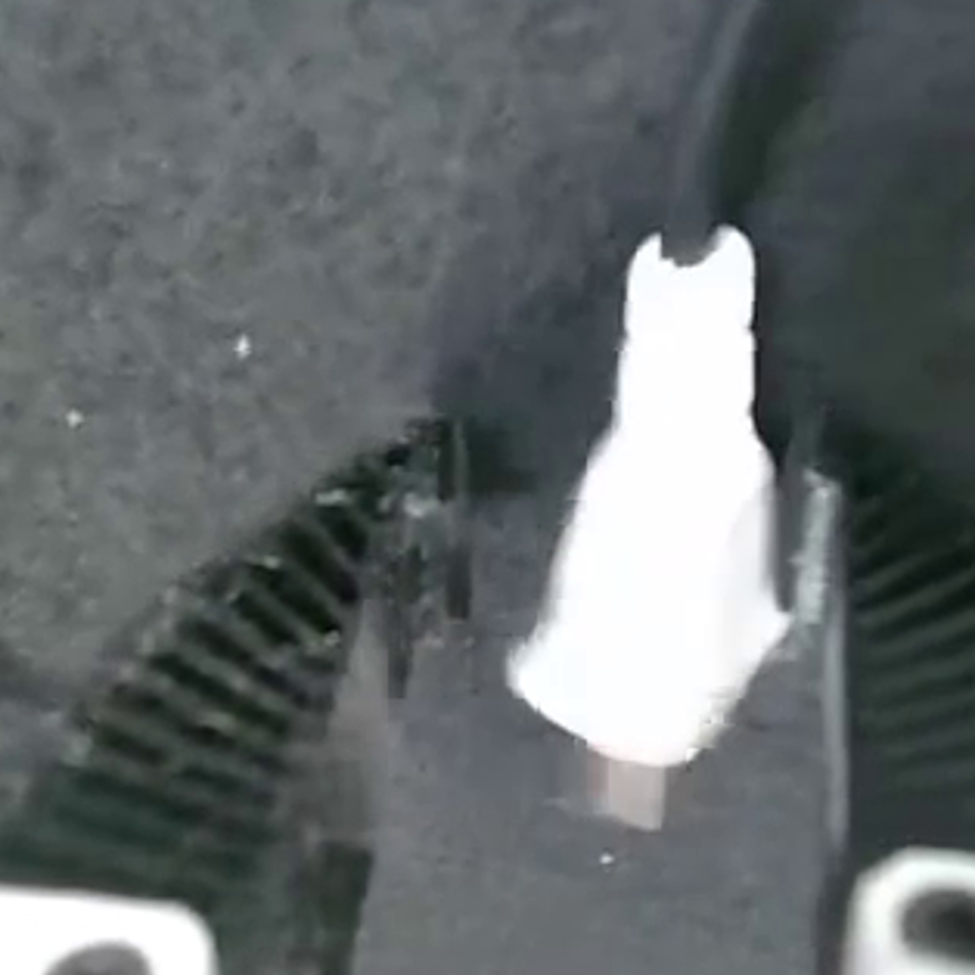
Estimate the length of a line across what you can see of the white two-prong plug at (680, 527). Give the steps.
Actual size: about 1.8 cm
Edge pixels: (573, 494), (780, 558)
Size in the image = sqrt((780 - 573)^2 + (558 - 494)^2) = 217 px
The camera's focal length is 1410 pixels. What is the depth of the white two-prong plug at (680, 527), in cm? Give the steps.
Depth = focal length * actual size / size in the image = 1410 * 1.8 / 217 = 11.7 cm
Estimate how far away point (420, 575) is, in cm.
11.3
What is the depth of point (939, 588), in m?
0.102
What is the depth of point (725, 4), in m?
0.094
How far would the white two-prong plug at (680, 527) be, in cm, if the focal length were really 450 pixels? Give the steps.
Depth = focal length * actual size / size in the image = 450 * 1.8 / 217 = 3.7 cm
